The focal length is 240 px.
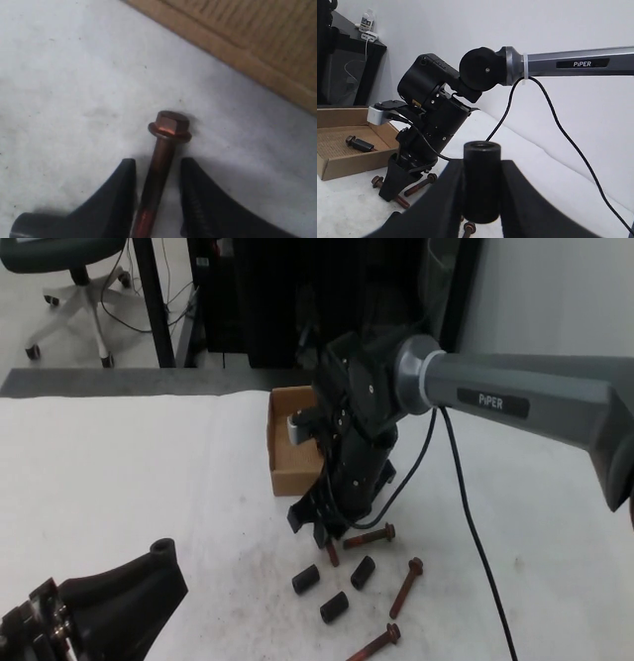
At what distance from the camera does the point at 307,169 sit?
0.381 feet

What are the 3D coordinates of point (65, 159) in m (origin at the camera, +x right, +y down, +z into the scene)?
(-0.051, 0.028, 0.133)

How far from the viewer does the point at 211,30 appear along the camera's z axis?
0.11m

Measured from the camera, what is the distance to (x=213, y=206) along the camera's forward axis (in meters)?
0.08

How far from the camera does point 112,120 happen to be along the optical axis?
12.6 cm

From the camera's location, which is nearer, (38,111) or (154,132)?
(154,132)

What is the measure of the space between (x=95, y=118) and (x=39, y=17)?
0.06 meters

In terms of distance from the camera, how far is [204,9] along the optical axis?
0.367 feet

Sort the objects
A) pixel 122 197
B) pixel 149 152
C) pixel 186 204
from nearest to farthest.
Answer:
pixel 122 197 < pixel 186 204 < pixel 149 152

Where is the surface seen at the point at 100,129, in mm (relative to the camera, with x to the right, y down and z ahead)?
(-31, 11, 128)

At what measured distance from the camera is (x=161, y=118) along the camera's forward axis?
110 millimetres

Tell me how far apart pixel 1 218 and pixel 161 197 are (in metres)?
0.10

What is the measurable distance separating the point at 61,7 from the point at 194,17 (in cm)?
6.6

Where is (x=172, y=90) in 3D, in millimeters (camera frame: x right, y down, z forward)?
(6, -9, 120)

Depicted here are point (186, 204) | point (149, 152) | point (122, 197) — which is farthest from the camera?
point (149, 152)

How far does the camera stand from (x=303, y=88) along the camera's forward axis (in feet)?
0.36

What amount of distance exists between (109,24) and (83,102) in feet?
0.14

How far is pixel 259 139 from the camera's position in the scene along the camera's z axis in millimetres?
117

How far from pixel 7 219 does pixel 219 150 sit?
0.13 meters

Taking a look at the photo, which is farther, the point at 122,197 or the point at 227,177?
the point at 227,177

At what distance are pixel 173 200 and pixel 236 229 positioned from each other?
6.7cm

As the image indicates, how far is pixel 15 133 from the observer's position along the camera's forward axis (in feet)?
0.44

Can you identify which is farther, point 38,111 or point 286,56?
point 38,111
